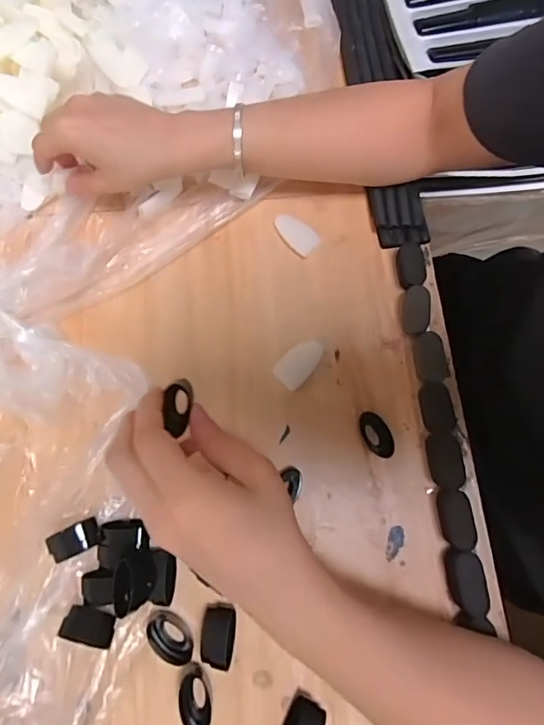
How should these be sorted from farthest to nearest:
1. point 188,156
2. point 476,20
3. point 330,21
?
1. point 476,20
2. point 330,21
3. point 188,156

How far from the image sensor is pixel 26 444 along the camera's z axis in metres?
0.347

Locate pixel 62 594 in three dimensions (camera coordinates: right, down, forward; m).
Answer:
(-0.145, 0.150, 0.337)

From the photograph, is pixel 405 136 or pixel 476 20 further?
pixel 476 20

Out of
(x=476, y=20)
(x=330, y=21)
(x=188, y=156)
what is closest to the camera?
(x=188, y=156)

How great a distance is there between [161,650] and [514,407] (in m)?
0.312

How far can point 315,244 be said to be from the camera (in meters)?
0.378

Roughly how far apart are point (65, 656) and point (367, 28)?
0.586 metres

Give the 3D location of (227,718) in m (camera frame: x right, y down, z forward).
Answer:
(-0.030, 0.217, 0.331)

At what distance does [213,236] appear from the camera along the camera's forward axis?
379mm

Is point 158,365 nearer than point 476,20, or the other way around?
point 158,365

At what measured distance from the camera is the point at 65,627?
1.054 ft

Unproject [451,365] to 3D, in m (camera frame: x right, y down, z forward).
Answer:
(0.139, -0.006, 0.367)

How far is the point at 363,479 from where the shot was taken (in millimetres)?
357

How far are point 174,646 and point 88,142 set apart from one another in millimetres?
347

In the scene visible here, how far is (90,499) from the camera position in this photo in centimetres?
33.7

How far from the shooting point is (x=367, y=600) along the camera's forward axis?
34.1 centimetres

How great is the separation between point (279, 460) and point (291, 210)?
20.8 centimetres

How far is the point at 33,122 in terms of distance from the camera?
0.342 meters

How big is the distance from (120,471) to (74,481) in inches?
4.26

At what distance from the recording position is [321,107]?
0.317 m

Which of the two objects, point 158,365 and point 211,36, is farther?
point 211,36

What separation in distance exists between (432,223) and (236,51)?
0.514 m
